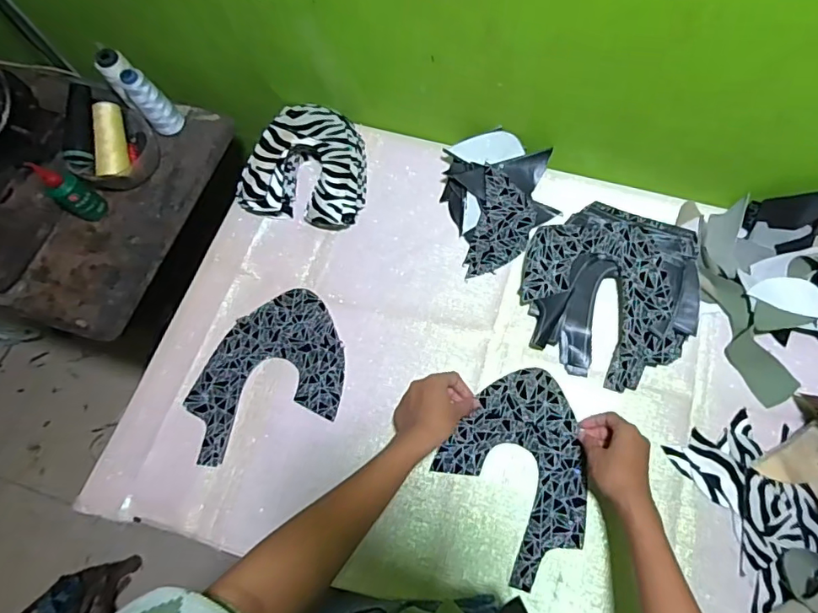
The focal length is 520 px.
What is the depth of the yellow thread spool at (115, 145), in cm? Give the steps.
Opposite edges: (110, 102), (114, 179)
Physical span ≈ 11.3 cm
Span in pixels = √((114 - 110)² + (179 - 102)²) = 77 px
Distance from the camera = focal length · physical span / span in pixels = 520 · 11.3 / 77 = 76.3 cm
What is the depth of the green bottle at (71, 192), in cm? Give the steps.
Opposite edges: (27, 162), (102, 219)
Physical span ≈ 13.3 cm
Span in pixels = √((102 - 27)² + (219 - 162)²) = 94 px
Distance from the camera = focal length · physical span / span in pixels = 520 · 13.3 / 94 = 73.6 cm
